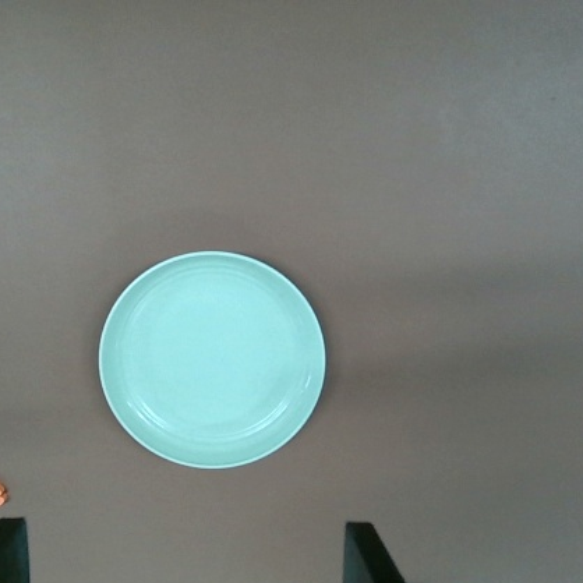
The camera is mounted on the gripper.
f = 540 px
Does the green plate fit in 10 inches of space side to side? Answer in JSON. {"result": true}
Where along the depth axis is the green plate, counting from the camera? Answer in inches. Answer in JSON. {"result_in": 19.3}
